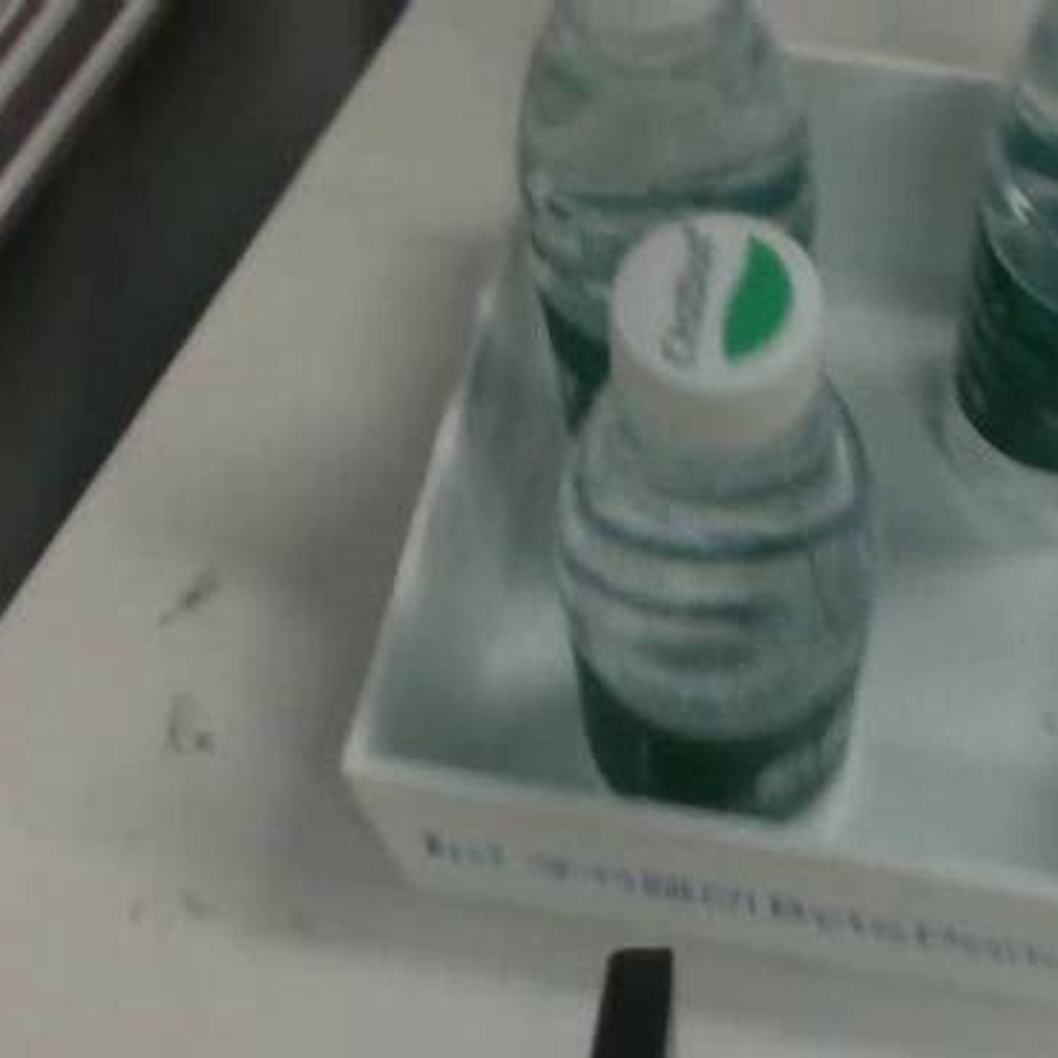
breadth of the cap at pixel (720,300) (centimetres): 3.0
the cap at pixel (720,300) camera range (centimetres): 25.3
